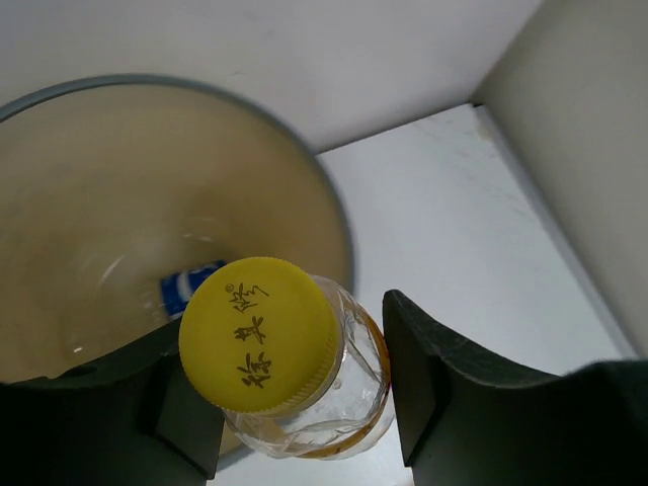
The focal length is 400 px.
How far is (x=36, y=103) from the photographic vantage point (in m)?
0.218

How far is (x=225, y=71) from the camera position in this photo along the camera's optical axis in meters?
0.339

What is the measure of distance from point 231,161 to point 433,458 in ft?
0.911

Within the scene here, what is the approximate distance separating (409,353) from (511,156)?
2.165 feet

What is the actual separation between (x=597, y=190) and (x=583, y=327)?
8.24 inches

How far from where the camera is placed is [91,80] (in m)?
0.233

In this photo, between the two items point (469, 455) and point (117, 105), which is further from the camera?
point (117, 105)

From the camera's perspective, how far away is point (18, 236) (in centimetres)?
25.9

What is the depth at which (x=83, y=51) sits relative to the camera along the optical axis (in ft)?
0.839

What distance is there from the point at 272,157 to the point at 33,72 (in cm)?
16.0

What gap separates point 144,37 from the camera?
27.0cm

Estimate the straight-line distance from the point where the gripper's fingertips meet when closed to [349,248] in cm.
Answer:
10.7

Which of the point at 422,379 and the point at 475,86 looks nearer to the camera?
the point at 422,379

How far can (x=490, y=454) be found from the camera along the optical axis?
5.7 centimetres

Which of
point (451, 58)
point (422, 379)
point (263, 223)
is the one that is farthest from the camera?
point (451, 58)

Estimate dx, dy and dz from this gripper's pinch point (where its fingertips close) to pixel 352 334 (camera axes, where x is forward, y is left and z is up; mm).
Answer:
(-46, -13, -6)

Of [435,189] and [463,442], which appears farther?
[435,189]

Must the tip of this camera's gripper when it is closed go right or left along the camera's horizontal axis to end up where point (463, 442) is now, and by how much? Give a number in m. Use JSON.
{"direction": "right", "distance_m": 0.028}

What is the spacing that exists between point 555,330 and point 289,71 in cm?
51.9

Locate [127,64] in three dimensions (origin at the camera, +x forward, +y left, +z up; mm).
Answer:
(281, 143, 132)

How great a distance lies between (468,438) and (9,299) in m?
0.314

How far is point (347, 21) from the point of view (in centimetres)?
36.2

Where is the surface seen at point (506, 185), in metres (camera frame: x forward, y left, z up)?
(0.636, -0.290, 0.101)

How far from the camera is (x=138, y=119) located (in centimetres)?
26.3

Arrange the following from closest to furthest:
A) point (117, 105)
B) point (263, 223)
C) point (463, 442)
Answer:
point (463, 442) < point (117, 105) < point (263, 223)

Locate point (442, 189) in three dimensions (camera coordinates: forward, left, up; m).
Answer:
(0.596, -0.175, 0.089)

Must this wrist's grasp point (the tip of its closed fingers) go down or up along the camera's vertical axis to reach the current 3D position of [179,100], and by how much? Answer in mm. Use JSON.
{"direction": "up", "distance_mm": 113}
